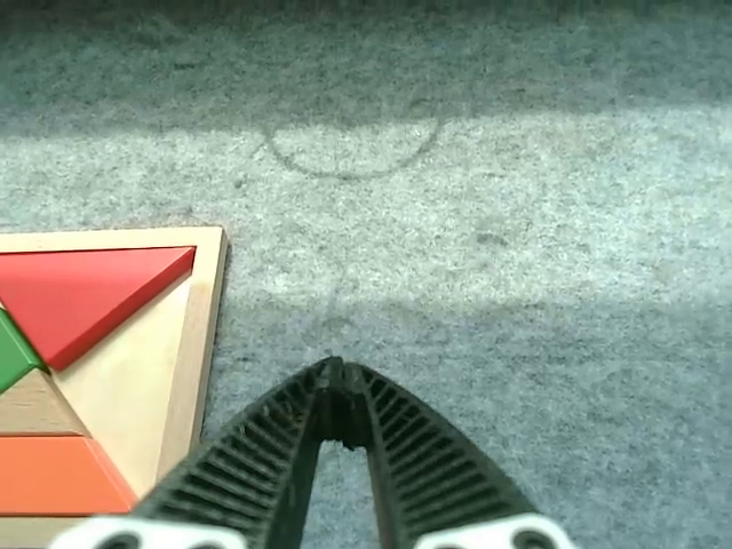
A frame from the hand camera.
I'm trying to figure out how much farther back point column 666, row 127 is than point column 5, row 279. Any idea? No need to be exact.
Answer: Point column 666, row 127 sits 34 mm further back.
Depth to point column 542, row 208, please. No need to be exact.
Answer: Somewhere near 226 mm.
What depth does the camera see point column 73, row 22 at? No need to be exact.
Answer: It's about 306 mm away.
